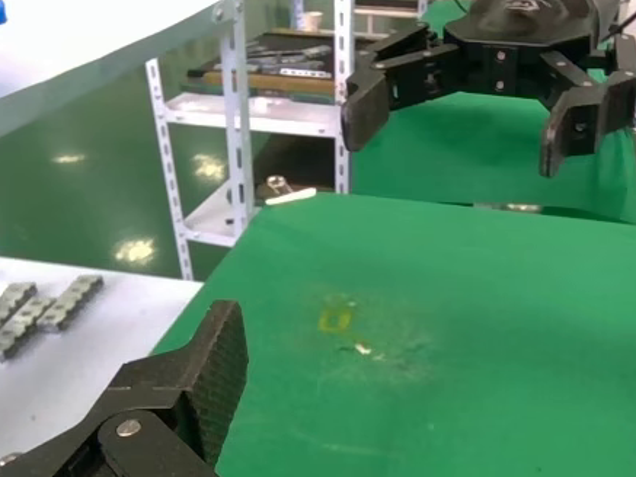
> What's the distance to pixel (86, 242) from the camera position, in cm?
Looks like 229.8 cm.
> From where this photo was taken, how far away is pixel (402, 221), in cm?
81.6 cm or so.
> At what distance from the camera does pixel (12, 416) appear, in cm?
Roughly 69.3 cm.
